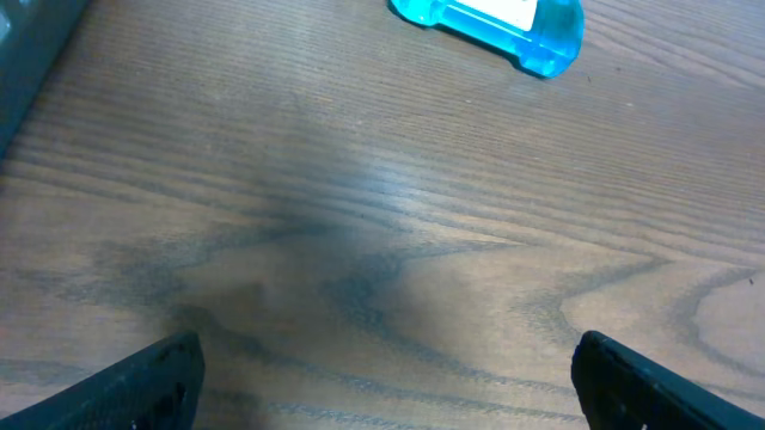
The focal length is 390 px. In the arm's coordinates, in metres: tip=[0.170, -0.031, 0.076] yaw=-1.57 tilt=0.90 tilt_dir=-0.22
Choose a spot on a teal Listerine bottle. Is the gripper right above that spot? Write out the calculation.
Teal Listerine bottle: at (532, 28)
Spot straight below the gripper: (329, 367)
Gap right in the image ≈ 0.111 m
Gap up in the image ≈ 0.207 m
Image right, in the arm's axes = (cos(yaw), sin(yaw)) = (cos(-1.57), sin(-1.57)) = (0.001, -1.000)
Image up, in the arm's axes = (-sin(yaw), cos(yaw)) = (1.000, 0.001)
Move = gap right × image right + gap up × image up = 0.111 × (0.001, -1.000) + 0.207 × (1.000, 0.001) = (0.207, -0.111) m
Target = tip + move = (0.170, -0.031) + (0.207, -0.111) = (0.377, -0.142) m
Length of the move = √(0.207² + (-0.111)²) = 0.235 m
Lined up (within 0.02 m)? 0.235 ≥ 0.02, so no
